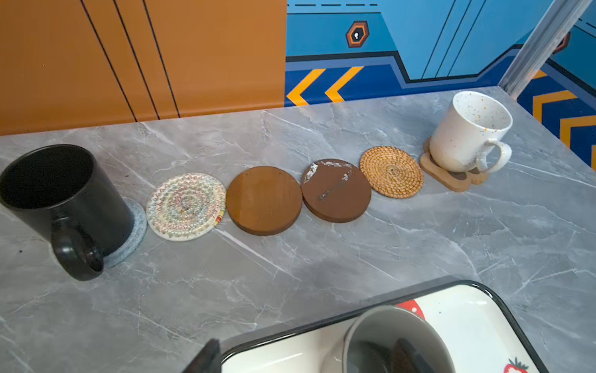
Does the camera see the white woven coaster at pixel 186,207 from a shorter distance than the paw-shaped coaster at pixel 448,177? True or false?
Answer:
true
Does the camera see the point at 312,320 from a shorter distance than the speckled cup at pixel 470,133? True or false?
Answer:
true
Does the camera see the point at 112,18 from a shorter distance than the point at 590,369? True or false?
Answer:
false
